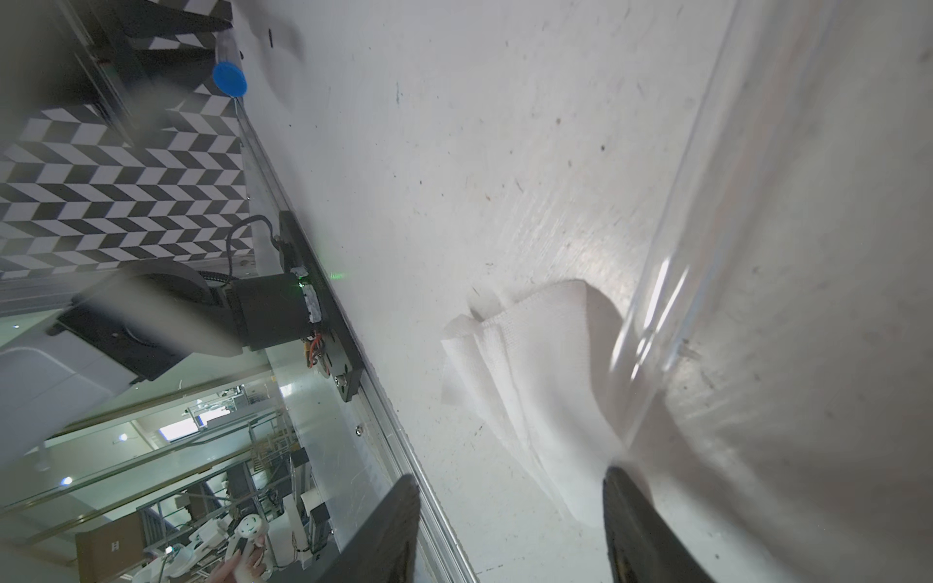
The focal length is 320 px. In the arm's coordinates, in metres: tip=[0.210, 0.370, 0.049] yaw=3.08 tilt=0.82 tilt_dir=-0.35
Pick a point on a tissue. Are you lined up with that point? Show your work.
Tissue: at (535, 364)
Spot straight below the gripper: (559, 435)
Offset right in the picture ≈ -0.010 m
Offset up in the picture ≈ 0.023 m
Picture right, in the arm's axes = (cos(yaw), sin(yaw)) = (cos(3.08), sin(3.08)) = (-0.998, 0.062)
Picture up, in the arm's axes = (-sin(yaw), cos(yaw)) = (-0.062, -0.998)
Move = offset right × picture right + offset up × picture up = -0.010 × (-0.998, 0.062) + 0.023 × (-0.062, -0.998) = (0.009, -0.024) m
New position = tip + move = (0.210, 0.370) + (0.009, -0.024) = (0.219, 0.346) m
Distance to move = √(0.009² + (-0.024)²) = 0.026 m
Lined up (within 0.02 m)? 0.026 ≥ 0.02, so no
